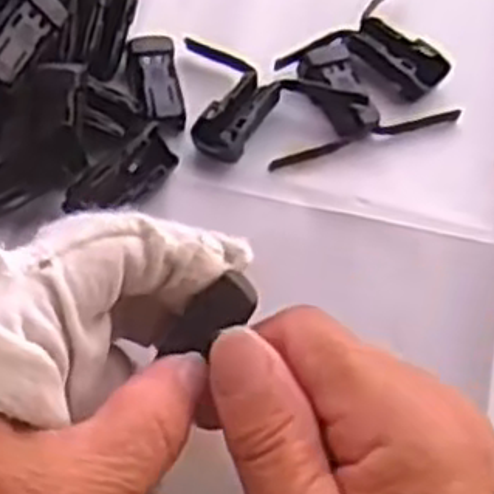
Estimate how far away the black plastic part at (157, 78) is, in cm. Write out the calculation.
Endpoints: (148, 35), (166, 131)
Real size: about 4.1 cm
Size in the image = sqrt((166 - 148)^2 + (131 - 35)^2) = 98 px
Focal length: about 1010 px
Distance from the camera = focal length * real size / size in the image = 1010 * 4.1 / 98 = 42.3 cm
